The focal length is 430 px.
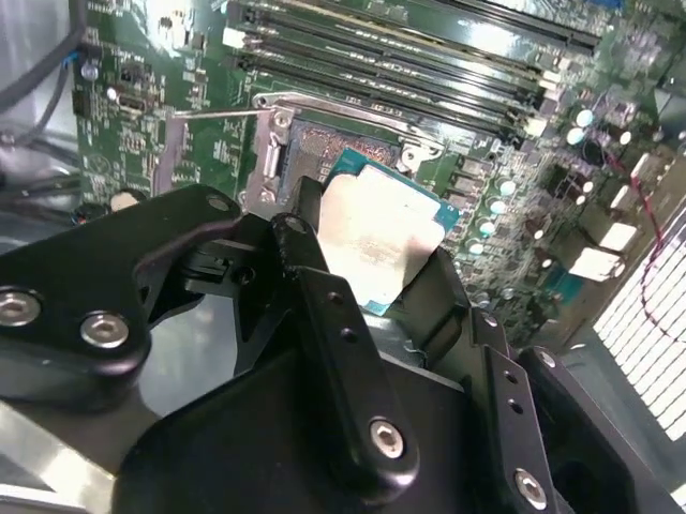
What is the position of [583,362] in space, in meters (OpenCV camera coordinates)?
(0.134, 0.060, 0.233)

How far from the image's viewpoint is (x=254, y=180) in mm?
237

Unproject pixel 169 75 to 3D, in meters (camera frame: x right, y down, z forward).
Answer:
(-0.087, -0.092, 0.215)

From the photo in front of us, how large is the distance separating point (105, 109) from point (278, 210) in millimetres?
106

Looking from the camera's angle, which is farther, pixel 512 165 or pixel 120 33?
pixel 512 165

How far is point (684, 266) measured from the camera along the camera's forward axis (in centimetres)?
19.6

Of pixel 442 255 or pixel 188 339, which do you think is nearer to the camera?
pixel 442 255

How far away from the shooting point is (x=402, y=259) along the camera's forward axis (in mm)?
148

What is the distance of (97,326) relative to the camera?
0.060 m

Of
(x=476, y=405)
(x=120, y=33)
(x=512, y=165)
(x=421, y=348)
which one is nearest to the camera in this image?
(x=476, y=405)

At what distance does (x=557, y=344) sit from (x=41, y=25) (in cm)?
34.4

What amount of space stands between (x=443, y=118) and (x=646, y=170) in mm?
108

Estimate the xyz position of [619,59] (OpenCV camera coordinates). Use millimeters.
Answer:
(135, -95, 204)

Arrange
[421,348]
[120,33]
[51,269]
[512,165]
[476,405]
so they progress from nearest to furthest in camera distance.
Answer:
1. [51,269]
2. [476,405]
3. [421,348]
4. [120,33]
5. [512,165]

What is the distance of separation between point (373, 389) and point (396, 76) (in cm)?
18.1

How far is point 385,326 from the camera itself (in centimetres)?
29.1

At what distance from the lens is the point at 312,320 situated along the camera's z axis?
3.08 inches

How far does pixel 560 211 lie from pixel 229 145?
0.635 feet

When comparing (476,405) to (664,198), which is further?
(664,198)

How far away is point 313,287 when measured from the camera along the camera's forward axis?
8.6cm

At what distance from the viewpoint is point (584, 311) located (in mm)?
253

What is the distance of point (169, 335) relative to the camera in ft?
0.768

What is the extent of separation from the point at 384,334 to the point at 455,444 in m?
0.210
